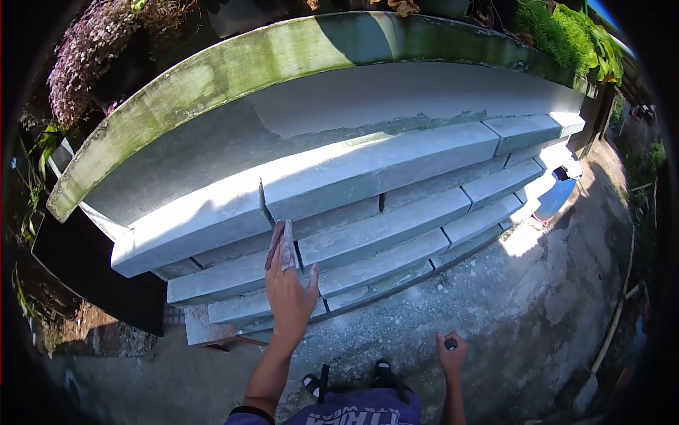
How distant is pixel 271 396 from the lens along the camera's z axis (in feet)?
1.024

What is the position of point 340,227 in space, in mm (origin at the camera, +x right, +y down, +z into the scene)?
(4, 41, 662)

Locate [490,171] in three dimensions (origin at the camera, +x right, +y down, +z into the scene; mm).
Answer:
(602, -171, 702)

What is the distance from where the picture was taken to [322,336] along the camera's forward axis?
1.328 metres

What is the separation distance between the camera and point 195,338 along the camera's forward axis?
0.975m

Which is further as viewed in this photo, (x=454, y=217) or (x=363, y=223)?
(x=454, y=217)

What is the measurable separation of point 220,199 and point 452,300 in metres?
1.633

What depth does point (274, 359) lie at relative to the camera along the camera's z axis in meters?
0.307

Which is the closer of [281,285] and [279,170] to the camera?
[281,285]

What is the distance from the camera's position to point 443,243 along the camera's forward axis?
877mm

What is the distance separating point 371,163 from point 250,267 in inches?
17.95

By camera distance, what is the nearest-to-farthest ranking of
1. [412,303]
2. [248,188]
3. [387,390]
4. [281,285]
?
1. [281,285]
2. [248,188]
3. [387,390]
4. [412,303]

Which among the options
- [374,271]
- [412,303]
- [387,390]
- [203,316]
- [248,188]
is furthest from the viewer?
[412,303]

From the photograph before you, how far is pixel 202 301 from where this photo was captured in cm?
57.7

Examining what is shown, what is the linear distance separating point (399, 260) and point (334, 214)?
40.6cm

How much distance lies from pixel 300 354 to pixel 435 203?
4.263 ft

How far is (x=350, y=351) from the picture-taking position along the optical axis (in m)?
1.258

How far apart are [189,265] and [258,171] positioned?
415 mm

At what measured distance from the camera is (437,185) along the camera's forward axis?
2.164 feet

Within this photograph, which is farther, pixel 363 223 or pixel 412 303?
pixel 412 303

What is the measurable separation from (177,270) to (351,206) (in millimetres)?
607

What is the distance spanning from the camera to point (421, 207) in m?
0.669

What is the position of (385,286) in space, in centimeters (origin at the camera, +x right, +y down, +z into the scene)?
(23.3, 36.9, 105.5)
